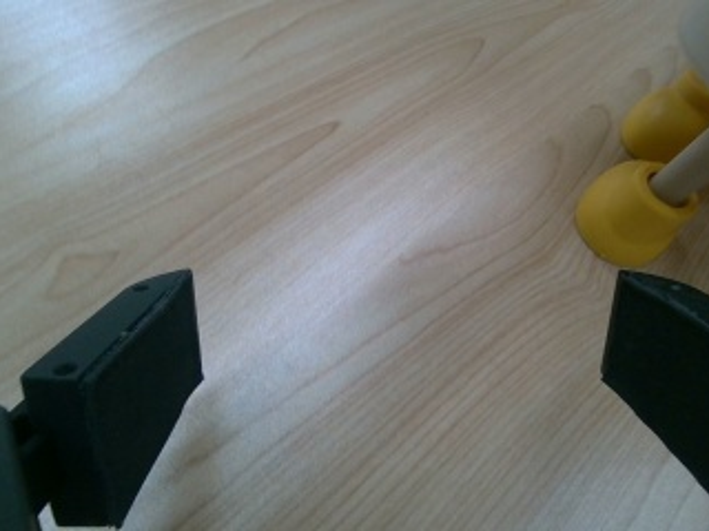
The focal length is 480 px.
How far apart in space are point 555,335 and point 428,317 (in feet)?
0.144

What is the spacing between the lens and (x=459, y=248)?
16.7cm

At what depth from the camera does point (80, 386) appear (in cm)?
6.1

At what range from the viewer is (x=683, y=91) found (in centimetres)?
20.0

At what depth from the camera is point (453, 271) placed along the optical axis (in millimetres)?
162

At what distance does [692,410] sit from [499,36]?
209mm

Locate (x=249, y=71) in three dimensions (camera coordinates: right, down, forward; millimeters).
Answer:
(-41, -76, 188)

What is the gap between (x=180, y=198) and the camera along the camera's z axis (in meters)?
0.154

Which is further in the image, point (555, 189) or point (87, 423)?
point (555, 189)

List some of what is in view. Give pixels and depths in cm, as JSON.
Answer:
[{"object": "pale leg", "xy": [705, 155], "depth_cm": 14.3}]

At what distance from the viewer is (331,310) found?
146 mm

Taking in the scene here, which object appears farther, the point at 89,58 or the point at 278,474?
the point at 89,58

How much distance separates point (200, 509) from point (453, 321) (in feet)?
0.289

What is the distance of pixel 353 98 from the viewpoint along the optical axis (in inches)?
7.57

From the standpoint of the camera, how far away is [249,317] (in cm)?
14.0

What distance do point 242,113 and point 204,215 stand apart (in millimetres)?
47

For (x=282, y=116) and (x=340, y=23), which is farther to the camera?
(x=340, y=23)

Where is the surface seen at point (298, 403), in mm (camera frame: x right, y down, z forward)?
(-15, 38, 131)
